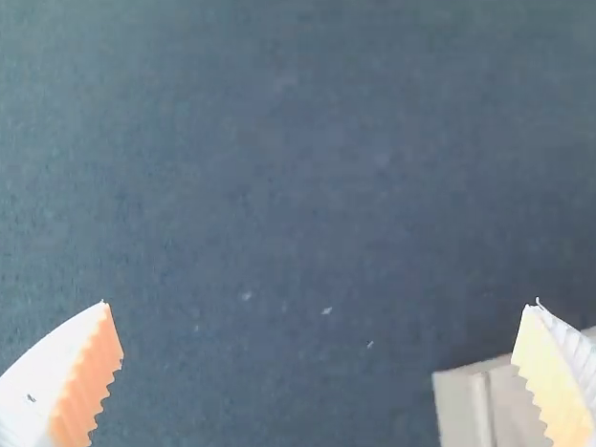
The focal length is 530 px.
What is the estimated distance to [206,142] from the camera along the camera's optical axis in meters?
0.331

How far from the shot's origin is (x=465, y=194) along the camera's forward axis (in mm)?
321

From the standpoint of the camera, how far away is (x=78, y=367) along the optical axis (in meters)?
0.101

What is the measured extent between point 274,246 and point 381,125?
0.339ft

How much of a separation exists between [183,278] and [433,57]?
223 mm

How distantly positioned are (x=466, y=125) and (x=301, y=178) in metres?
0.115

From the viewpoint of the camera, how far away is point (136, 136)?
333mm

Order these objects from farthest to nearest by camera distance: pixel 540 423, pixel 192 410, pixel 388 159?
1. pixel 388 159
2. pixel 192 410
3. pixel 540 423

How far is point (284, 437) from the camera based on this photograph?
0.949ft

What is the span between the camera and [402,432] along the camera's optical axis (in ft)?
0.947

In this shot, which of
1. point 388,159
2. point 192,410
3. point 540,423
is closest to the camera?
point 540,423

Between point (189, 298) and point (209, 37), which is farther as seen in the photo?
point (209, 37)

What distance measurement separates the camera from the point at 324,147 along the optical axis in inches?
12.93

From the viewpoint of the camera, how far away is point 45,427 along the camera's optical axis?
0.081 metres

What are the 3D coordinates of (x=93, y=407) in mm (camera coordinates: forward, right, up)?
(106, -48, -42)

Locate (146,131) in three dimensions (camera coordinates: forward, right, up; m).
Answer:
(0.334, -0.101, 0.061)

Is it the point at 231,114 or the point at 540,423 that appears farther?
the point at 231,114

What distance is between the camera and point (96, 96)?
34.1 cm

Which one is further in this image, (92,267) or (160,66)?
(160,66)

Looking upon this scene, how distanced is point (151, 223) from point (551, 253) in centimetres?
25.8

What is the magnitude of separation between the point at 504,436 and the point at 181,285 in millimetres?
203

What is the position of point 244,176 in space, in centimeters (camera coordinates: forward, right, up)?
(32.5, -3.3, 2.9)

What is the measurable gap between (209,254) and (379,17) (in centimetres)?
20.3
